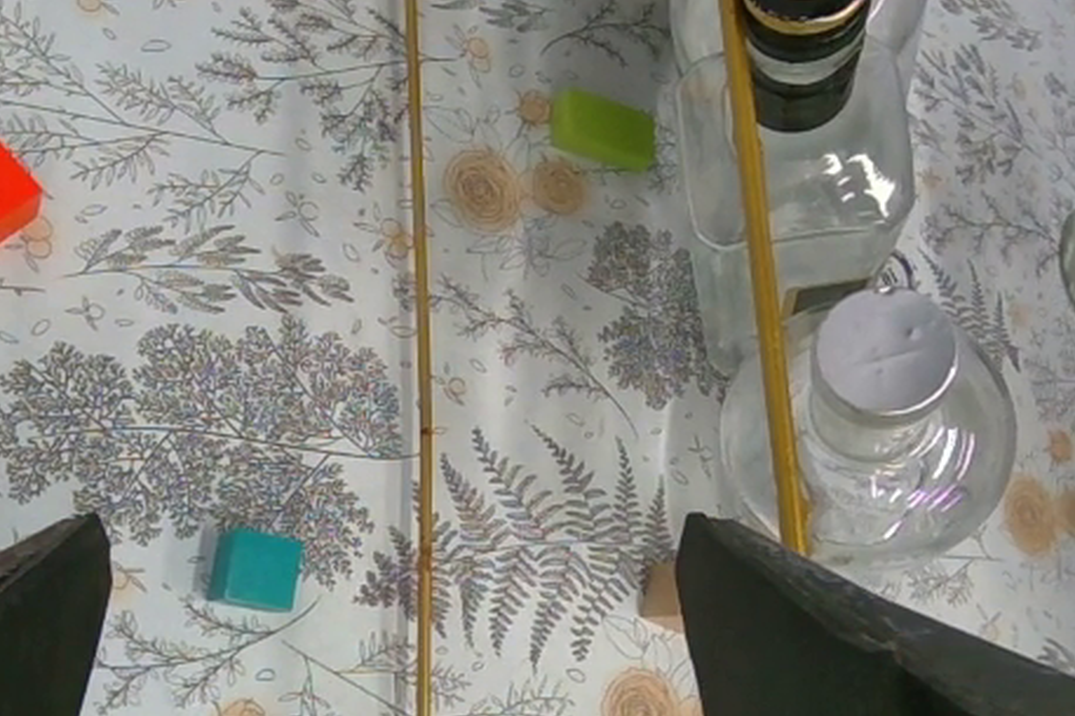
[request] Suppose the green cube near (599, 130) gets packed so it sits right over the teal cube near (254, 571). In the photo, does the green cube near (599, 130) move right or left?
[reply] left
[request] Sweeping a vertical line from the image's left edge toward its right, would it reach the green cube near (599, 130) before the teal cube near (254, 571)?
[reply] no
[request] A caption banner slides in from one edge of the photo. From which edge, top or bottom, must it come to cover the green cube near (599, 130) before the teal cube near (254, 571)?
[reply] top
